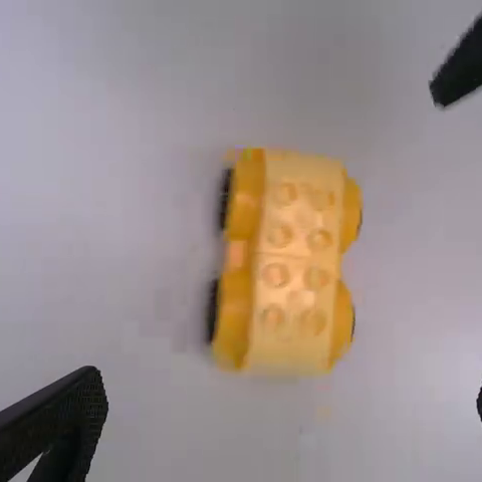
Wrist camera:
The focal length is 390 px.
Straight-line range from the fingertips to the studded car: 59 millimetres.
